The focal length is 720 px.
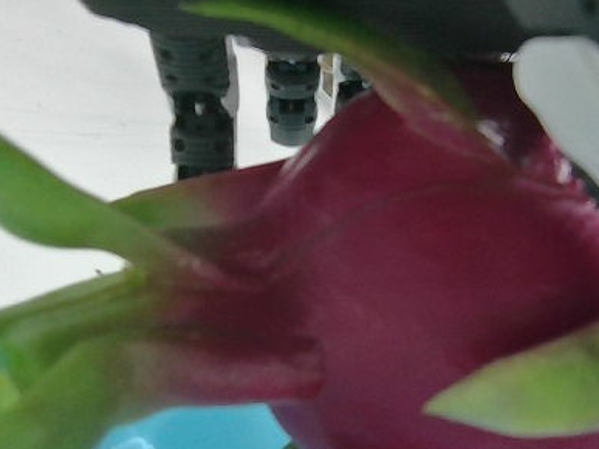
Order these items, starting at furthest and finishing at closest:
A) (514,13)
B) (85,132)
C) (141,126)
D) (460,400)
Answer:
(141,126), (85,132), (460,400), (514,13)

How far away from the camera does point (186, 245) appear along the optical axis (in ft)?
0.381

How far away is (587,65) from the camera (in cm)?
7.6

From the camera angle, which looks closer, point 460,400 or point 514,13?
point 514,13

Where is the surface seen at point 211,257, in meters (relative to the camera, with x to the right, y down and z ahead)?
(-0.014, 0.005, 0.116)

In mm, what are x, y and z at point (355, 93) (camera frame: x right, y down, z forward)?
(12, -29, 157)

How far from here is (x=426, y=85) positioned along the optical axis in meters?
0.098

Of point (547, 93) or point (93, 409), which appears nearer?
point (547, 93)

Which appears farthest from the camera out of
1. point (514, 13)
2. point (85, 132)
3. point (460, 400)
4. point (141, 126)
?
point (141, 126)

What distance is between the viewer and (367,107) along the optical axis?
0.369ft

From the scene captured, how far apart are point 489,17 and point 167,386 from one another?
7.4cm

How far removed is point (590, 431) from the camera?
105 millimetres

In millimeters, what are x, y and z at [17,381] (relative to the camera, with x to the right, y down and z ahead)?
(-45, 25, 113)

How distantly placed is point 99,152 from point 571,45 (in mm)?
560

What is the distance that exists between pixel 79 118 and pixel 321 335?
0.550 metres

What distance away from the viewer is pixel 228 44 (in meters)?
0.134

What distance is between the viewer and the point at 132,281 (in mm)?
116

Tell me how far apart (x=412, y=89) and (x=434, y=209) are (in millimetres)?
20

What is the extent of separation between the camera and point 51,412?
11.3cm

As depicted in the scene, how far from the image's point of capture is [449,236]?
0.354 feet

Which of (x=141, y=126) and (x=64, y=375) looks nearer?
(x=64, y=375)

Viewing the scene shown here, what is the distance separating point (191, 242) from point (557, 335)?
0.193ft
